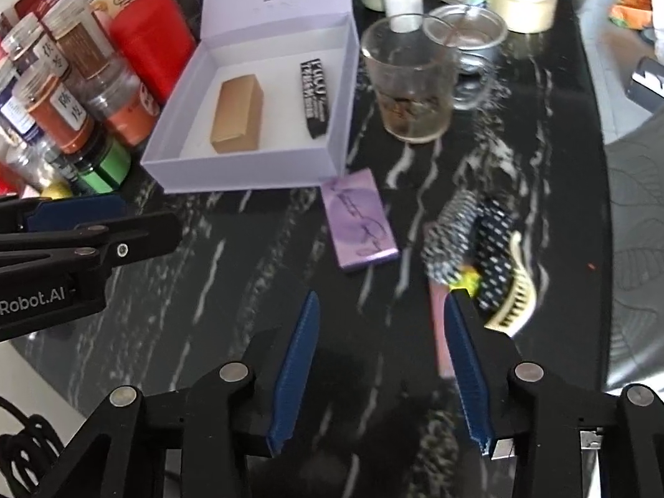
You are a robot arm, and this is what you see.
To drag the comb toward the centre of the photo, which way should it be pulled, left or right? left
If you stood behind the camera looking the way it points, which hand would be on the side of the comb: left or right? right
